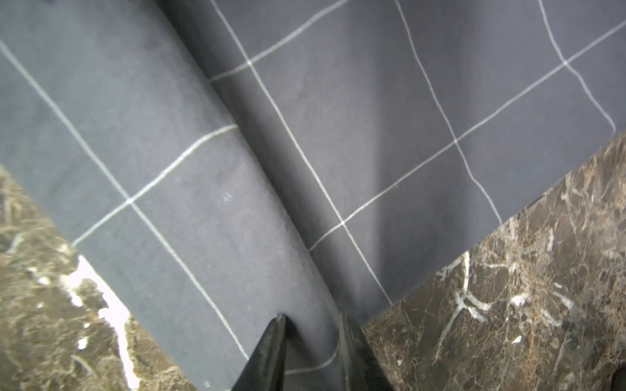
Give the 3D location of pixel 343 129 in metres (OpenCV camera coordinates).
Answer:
(0.018, -0.034, 0.115)

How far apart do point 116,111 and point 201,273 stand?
65 millimetres

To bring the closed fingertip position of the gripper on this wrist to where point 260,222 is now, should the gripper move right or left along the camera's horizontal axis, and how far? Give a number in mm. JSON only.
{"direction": "left", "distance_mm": 22}

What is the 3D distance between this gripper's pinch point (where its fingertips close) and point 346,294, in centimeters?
4.6

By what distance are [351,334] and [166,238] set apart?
0.263ft

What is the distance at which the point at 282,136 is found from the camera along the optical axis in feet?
0.357

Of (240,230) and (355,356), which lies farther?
(240,230)

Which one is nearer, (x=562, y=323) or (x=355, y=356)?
(x=355, y=356)

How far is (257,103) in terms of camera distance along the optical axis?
104 millimetres

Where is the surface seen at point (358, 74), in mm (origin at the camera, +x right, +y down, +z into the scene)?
(25, -60, 112)

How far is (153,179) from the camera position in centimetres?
8.3

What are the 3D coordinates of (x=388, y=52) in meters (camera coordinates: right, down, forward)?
(0.041, -0.071, 0.114)

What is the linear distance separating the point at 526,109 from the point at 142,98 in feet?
0.666

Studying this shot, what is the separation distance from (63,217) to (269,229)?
8.1cm

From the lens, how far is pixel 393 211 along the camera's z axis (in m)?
0.132

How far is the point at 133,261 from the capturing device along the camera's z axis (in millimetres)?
92

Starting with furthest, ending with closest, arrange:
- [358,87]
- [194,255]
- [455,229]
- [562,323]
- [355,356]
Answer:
[562,323], [455,229], [358,87], [194,255], [355,356]

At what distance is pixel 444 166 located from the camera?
13.4 centimetres

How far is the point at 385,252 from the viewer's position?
0.137 m

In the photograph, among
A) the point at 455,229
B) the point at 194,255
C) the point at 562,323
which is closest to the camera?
the point at 194,255

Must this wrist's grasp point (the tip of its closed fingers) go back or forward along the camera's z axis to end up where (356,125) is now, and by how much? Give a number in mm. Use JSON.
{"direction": "forward", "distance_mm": 20}

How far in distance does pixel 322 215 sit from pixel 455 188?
0.088 meters

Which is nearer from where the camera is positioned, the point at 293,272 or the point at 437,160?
the point at 293,272

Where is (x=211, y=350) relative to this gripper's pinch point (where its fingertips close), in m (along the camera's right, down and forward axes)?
(-0.045, 0.013, 0.004)

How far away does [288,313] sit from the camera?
94 millimetres

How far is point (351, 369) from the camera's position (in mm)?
66

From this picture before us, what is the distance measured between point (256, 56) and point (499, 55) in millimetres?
137
